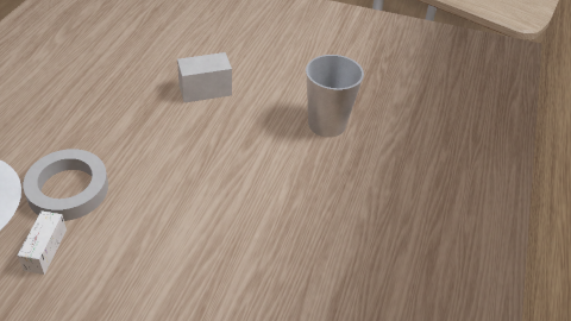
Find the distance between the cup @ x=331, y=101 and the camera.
~891 mm.

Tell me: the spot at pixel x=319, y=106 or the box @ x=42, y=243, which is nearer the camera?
The box @ x=42, y=243.

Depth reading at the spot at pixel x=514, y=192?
~901 mm.

